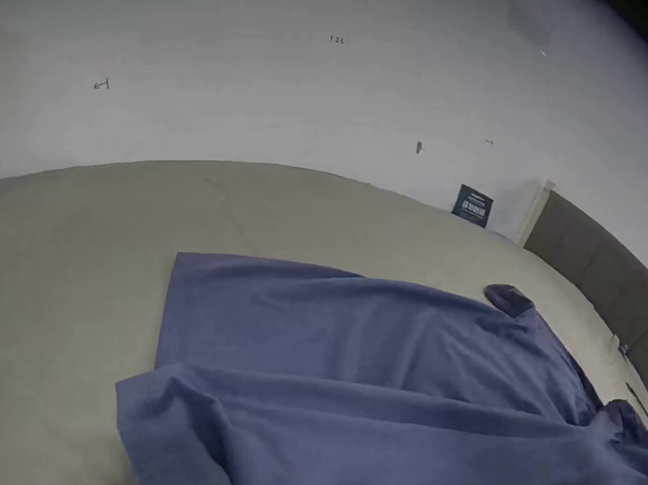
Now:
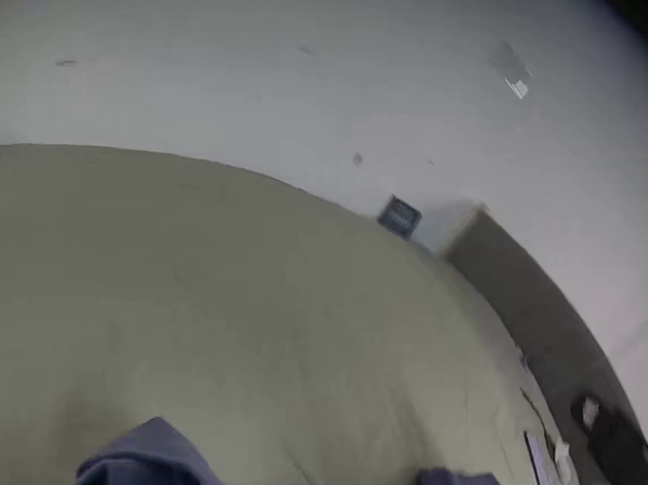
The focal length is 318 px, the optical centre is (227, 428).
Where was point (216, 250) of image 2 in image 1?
[299, 235]
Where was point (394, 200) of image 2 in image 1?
[464, 189]
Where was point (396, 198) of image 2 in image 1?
[466, 187]
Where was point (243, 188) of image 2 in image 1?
[312, 183]
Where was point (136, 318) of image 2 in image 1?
[219, 300]
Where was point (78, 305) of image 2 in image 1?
[149, 290]
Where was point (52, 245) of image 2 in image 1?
[116, 238]
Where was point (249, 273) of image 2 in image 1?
[341, 255]
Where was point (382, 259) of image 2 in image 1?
[469, 245]
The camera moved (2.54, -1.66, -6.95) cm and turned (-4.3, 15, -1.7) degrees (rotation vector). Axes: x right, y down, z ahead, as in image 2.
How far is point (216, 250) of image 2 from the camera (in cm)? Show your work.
Match in image 1: (299, 235)
Lens distortion: too large to triangulate
Depth by eye ≈ 43.2 cm
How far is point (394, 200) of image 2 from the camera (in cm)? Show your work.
Match in image 1: (464, 189)
Lens distortion: too large to triangulate
Depth by eye ≈ 91.0 cm
